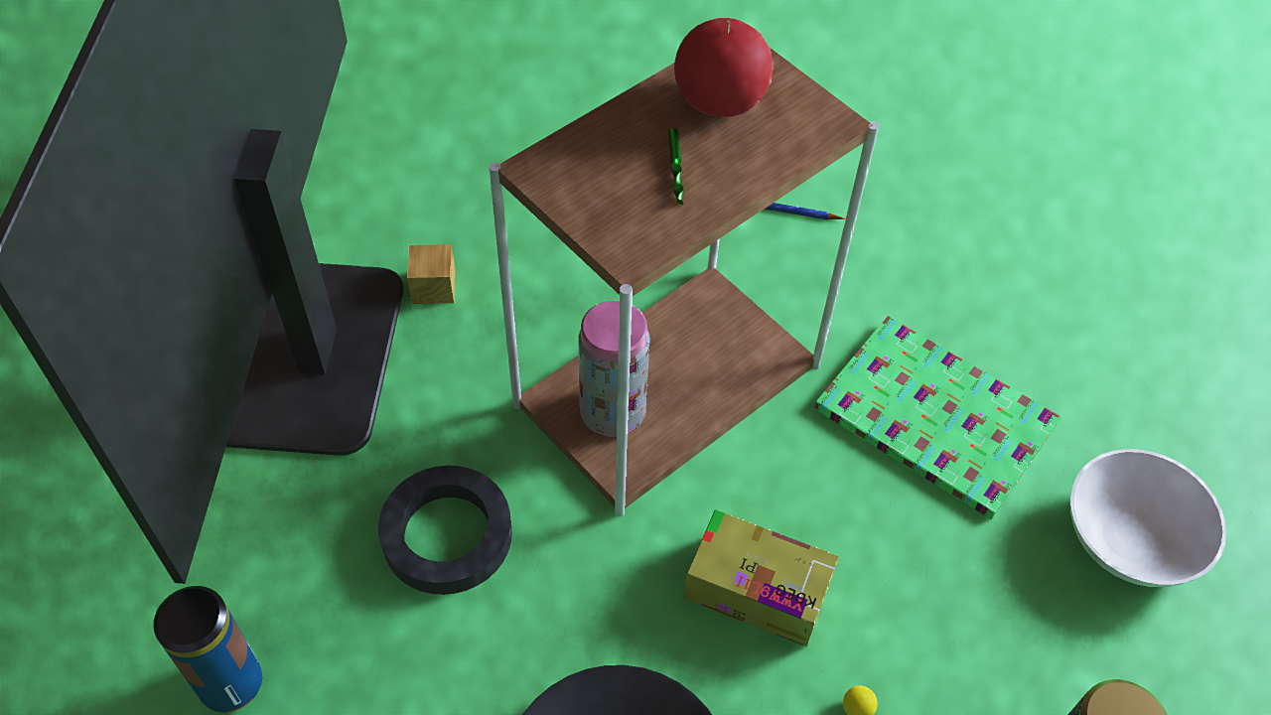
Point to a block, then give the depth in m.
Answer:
[431, 274], 1.258 m

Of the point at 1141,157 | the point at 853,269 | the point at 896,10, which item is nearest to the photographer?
the point at 853,269

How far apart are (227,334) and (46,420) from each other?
299 millimetres

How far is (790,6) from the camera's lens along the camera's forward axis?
1567mm

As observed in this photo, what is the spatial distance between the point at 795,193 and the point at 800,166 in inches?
16.92

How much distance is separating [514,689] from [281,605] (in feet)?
0.71

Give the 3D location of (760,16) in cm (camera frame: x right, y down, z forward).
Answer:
(15.2, -41.5, 155.5)

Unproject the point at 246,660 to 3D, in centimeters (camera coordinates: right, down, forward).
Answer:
(-30.7, 24.0, 101.0)

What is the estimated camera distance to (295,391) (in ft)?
3.98

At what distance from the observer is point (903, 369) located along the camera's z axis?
1241 mm

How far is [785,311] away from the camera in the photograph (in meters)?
1.29

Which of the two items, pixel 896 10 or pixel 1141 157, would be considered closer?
pixel 1141 157

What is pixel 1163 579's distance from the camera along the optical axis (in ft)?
3.66

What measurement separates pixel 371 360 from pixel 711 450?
0.34 metres

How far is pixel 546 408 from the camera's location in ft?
3.95

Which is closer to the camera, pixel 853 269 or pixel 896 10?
pixel 853 269

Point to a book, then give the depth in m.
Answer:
[938,415], 1.212 m

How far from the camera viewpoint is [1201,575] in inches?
42.75

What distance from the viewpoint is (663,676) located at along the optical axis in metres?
1.04
